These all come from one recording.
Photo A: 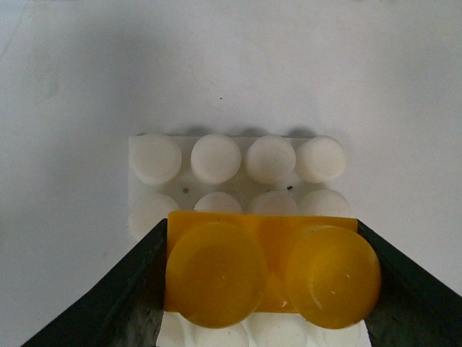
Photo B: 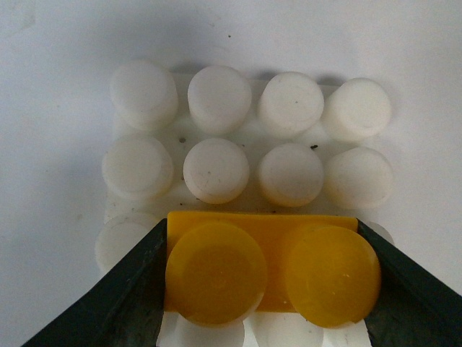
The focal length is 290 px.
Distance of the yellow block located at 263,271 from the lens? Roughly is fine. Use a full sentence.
Along the camera's viewing axis, the yellow block located at 263,271 is 74mm out.

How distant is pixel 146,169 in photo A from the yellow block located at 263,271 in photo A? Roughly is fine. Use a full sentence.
The estimated distance from pixel 146,169 in photo A to the yellow block located at 263,271 in photo A is 91mm.

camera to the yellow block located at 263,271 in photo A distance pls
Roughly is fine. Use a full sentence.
The camera is separated from the yellow block located at 263,271 in photo A by 75mm.

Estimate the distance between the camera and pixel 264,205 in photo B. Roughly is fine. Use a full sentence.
The depth of pixel 264,205 in photo B is 127mm.

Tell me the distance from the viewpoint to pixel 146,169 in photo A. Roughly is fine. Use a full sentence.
The distance between the lens and pixel 146,169 in photo A is 146mm.

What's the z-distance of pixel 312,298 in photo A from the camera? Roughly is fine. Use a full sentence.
Looking through the camera, pixel 312,298 in photo A is about 73mm away.

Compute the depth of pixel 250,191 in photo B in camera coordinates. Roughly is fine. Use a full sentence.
The depth of pixel 250,191 in photo B is 127mm.

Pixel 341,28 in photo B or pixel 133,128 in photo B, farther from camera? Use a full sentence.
Of the pair pixel 341,28 in photo B and pixel 133,128 in photo B, the one farther out is pixel 341,28 in photo B.

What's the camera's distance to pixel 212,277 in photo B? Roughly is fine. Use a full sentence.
Pixel 212,277 in photo B has a depth from the camera of 71mm.

